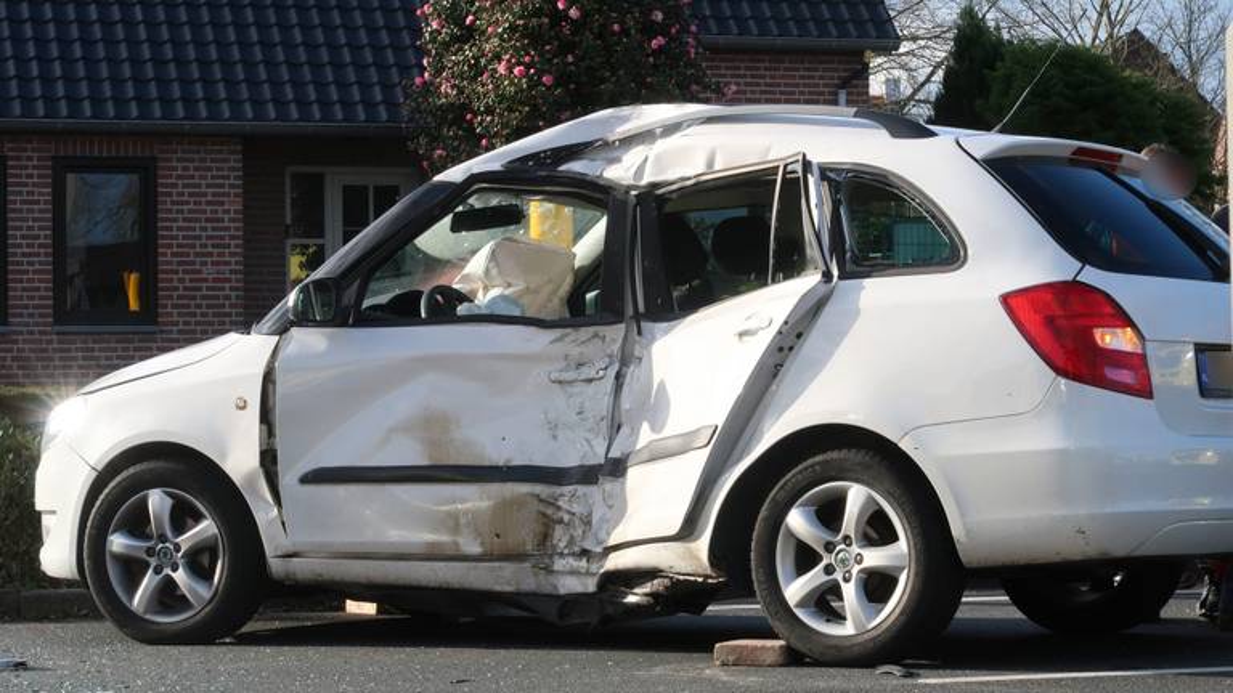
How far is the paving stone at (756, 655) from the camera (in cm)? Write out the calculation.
Opposite edges: (712, 652), (797, 653)
Actual size ~ 27.1 cm
Size in pixels = sqrt((797 - 712)**2 + (653 - 652)**2) = 85 px
Focal length ~ 3860 px
Distance from the camera = focal length * actual size / size in pixels = 3860 * 27.1 / 85 = 1230.7 cm
